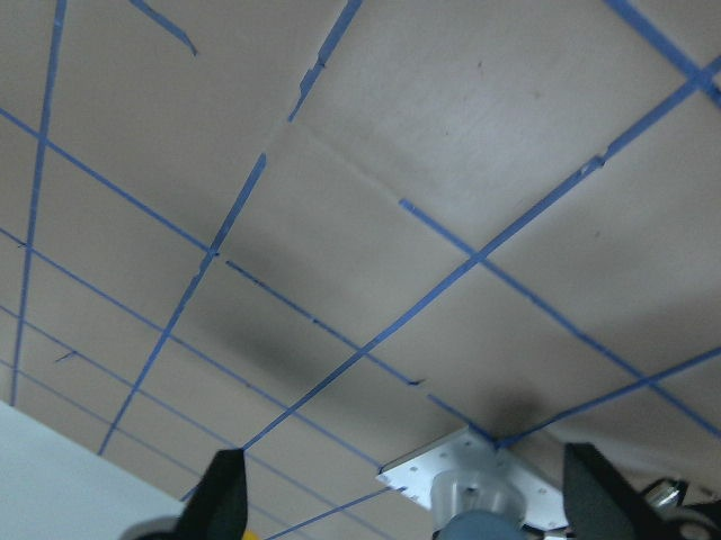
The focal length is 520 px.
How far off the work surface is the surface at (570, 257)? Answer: Its height is 0 mm.
